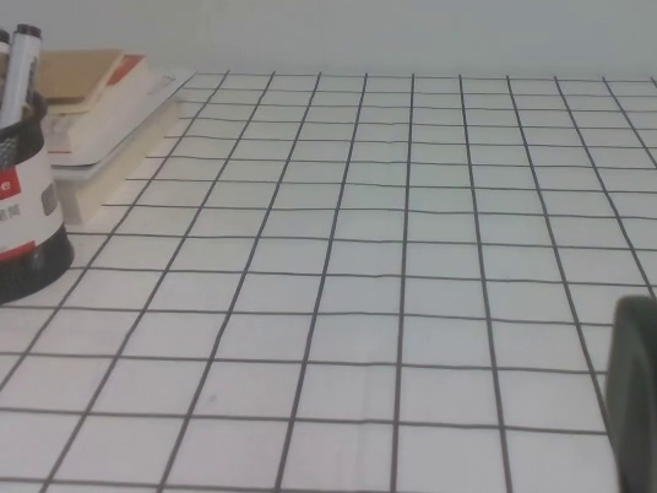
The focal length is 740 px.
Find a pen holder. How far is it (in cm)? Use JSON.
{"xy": [37, 253], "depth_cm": 43.1}
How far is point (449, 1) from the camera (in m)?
0.737
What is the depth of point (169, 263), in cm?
45.9
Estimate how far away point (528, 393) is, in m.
0.357
